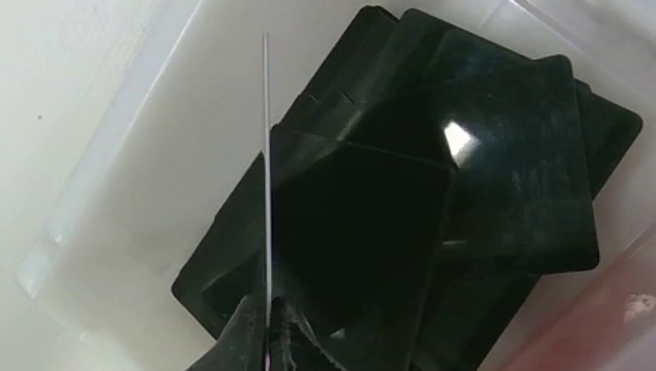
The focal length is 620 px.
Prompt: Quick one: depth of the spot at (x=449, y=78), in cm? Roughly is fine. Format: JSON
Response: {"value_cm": 17}

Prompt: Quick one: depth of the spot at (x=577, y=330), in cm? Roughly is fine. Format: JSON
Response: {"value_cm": 14}

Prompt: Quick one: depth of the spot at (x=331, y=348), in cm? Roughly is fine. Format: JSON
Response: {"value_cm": 18}

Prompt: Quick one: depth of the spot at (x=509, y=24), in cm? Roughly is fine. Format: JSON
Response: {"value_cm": 17}

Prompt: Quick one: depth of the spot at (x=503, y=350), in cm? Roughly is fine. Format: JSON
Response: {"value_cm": 17}

